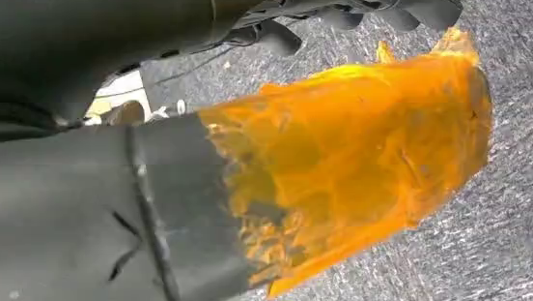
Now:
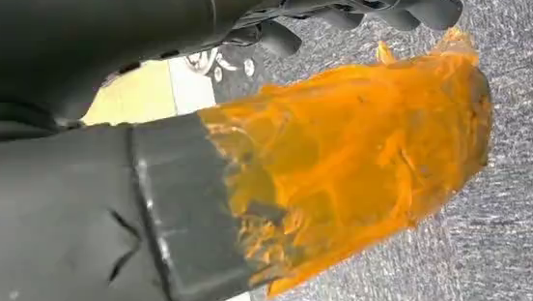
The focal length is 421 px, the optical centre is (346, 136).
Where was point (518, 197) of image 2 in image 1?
[496, 266]
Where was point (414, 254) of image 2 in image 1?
out of view
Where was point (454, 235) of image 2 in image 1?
out of view
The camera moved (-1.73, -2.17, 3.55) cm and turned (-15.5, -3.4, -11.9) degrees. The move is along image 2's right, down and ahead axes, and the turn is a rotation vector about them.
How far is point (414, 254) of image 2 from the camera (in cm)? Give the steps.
Same point in image 1: out of view, so can't triangulate
Depth by eye ≈ 77.4 cm
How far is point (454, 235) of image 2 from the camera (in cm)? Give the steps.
Same point in image 1: out of view, so can't triangulate
Depth by eye ≈ 70.8 cm
